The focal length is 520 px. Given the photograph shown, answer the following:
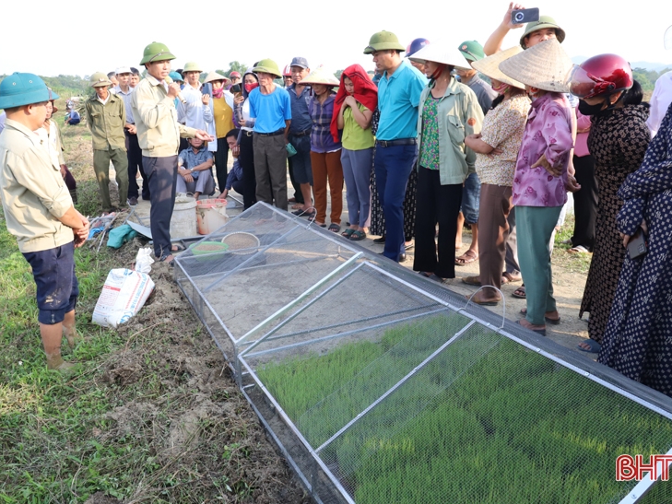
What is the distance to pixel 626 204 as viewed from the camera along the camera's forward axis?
2765 mm

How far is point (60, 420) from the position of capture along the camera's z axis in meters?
3.11

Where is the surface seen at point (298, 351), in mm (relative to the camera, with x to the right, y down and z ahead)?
(-243, 638, 3311)

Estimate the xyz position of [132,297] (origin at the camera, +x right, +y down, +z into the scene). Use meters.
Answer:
(-1.74, 0.39, 4.38)

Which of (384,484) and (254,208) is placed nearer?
(384,484)

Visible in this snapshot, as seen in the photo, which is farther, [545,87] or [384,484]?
[545,87]

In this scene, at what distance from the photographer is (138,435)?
9.52 feet

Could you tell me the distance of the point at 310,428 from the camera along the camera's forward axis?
8.25 feet

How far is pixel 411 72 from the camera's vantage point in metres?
5.03

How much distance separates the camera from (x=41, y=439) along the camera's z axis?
116 inches

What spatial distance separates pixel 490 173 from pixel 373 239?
7.84 feet

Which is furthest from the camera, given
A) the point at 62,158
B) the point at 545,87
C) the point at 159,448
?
the point at 62,158

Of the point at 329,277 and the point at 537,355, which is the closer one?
the point at 537,355

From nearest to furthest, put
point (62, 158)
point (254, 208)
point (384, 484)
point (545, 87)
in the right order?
point (384, 484) → point (545, 87) → point (254, 208) → point (62, 158)

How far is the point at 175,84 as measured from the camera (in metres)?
5.34

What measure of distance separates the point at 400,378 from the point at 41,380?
260 centimetres

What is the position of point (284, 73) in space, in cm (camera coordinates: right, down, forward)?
(-90, -312, 900)

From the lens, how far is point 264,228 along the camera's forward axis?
188 inches

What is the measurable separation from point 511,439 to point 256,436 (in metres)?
1.41

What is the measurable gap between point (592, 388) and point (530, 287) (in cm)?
183

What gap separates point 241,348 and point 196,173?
4.99 metres

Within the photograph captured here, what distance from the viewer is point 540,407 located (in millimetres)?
2135

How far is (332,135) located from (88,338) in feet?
12.2
